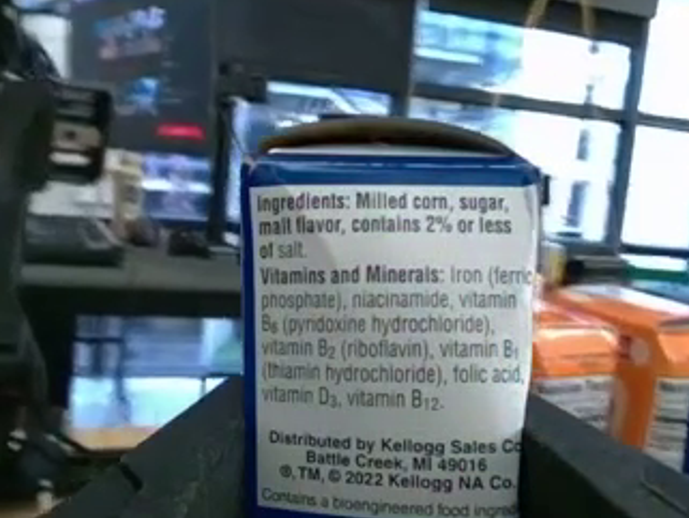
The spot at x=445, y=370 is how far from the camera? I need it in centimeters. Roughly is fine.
9 cm
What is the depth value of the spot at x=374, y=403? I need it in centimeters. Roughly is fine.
9 cm
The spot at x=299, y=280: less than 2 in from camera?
no
